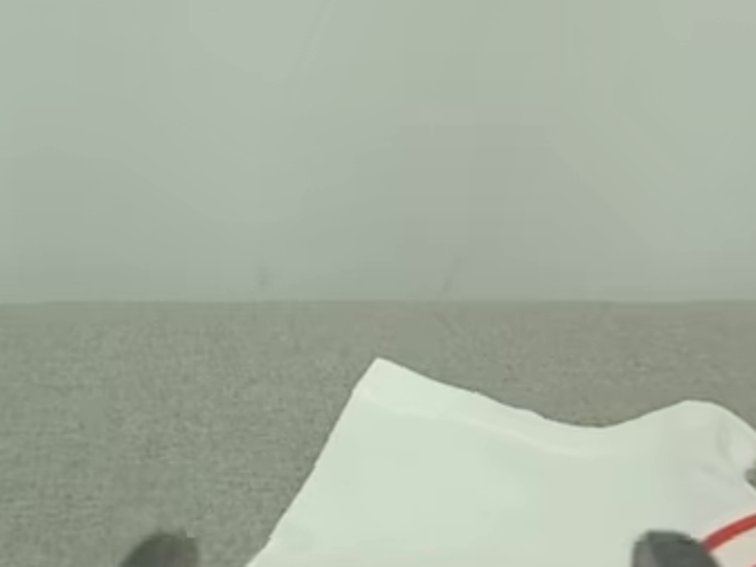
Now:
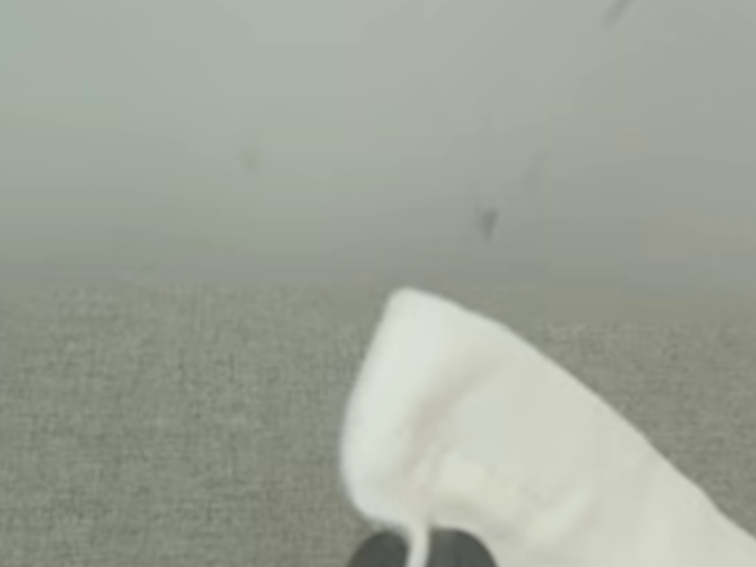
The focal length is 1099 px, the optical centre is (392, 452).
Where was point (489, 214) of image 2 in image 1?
[365, 293]
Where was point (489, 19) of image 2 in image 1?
[349, 160]
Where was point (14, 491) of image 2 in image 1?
[86, 339]
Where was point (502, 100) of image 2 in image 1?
[364, 212]
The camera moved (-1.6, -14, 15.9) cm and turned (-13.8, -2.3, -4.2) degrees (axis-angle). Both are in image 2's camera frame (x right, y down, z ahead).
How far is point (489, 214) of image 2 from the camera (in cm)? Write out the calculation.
In image 1: (365, 293)
Lens distortion: small
With the camera's turn undone = (365, 293) rotated by (13.8, 2.3, 4.2) degrees = (432, 7)
Shift in y = 7 - 214 = -207 px
Pixels from centre = 7 - 452 = -445 px
Depth = (focal length * move down - pixels from centre * move ahead) / shift = (1099 * (-14) - (-445) * 15.9) / (-207) = (-15386 - (-7075.5)) / (-207) = -8310.5 / (-207) = 40.1 cm
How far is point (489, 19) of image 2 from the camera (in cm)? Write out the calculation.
In image 1: (349, 160)
Lens distortion: small
With the camera's turn undone = (349, 160) rotated by (13.8, 2.3, 4.2) degrees = (425, -150)
Shift in y = -150 - 19 = -169 px
Pixels from centre = -150 - 452 = -602 px
Depth = (focal length * move down - pixels from centre * move ahead) / shift = (1099 * (-14) - (-602) * 15.9) / (-169) = (-15386 - (-9571.8)) / (-169) = -5814.2 / (-169) = 34.4 cm
